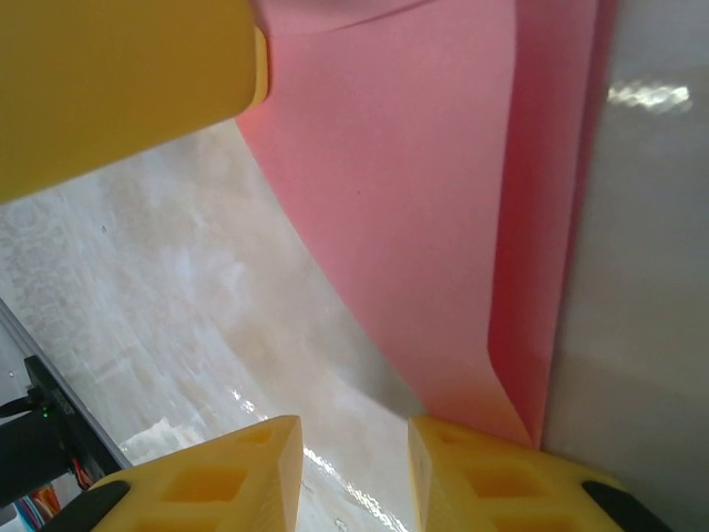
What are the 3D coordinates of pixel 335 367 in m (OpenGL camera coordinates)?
(-0.005, -0.023, -0.104)

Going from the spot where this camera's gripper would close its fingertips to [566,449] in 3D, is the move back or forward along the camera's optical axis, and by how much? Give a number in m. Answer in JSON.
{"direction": "back", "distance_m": 0.024}

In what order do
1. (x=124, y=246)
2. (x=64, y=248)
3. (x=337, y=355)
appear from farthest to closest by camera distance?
(x=64, y=248)
(x=124, y=246)
(x=337, y=355)

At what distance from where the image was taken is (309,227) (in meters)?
0.095

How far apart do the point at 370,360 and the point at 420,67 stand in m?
0.058

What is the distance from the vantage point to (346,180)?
8.4 cm

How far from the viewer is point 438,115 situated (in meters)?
0.067

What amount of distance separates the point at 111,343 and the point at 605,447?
23.3 centimetres

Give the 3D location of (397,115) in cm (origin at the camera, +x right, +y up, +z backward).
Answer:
(0.7, 2.6, -7.2)

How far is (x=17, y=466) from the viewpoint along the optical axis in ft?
1.101

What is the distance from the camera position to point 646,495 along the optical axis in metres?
0.063

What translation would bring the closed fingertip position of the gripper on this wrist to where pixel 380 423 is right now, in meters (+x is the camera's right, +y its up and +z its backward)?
(0.005, 0.001, -0.005)

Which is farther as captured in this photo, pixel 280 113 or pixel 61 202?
pixel 61 202

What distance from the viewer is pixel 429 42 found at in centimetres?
6.5

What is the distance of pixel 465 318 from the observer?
75mm

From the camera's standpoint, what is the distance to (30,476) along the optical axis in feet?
1.127

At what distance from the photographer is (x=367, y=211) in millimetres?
83

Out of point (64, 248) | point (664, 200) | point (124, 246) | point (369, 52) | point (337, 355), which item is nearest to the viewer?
point (664, 200)

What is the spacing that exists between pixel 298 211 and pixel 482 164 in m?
0.044

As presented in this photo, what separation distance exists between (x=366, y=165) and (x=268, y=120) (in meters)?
0.028

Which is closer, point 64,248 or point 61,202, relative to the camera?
point 61,202

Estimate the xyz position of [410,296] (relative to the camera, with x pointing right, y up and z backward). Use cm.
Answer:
(1.0, -0.5, -8.1)

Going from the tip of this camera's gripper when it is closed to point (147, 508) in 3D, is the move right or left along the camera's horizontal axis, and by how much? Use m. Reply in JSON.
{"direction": "left", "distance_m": 0.028}

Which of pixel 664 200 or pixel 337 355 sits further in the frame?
pixel 337 355

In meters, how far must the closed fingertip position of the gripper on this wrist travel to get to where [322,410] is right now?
0.022

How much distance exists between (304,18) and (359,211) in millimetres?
36

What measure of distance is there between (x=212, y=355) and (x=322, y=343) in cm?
6.1
